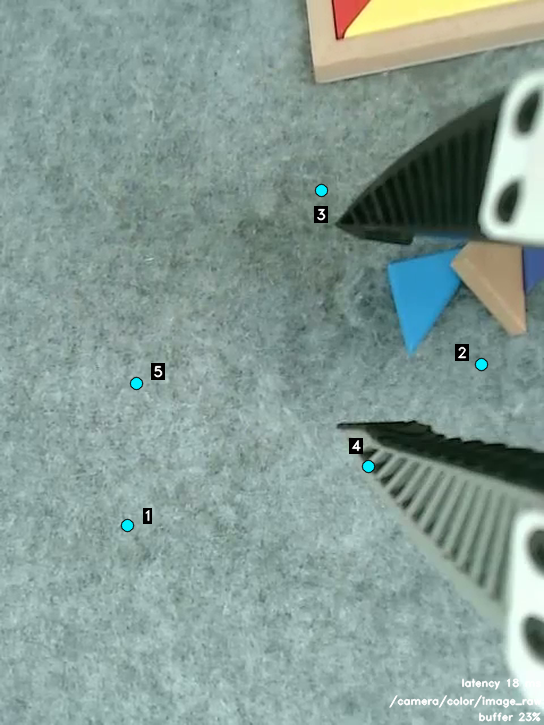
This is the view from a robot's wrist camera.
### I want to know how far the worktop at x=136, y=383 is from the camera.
Roughly 20.5cm.

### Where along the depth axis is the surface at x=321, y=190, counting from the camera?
Depth: 19.6cm.

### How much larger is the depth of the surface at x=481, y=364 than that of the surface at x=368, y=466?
The gap is 7.3cm.

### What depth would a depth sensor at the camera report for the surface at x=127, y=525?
Depth: 20.2cm.

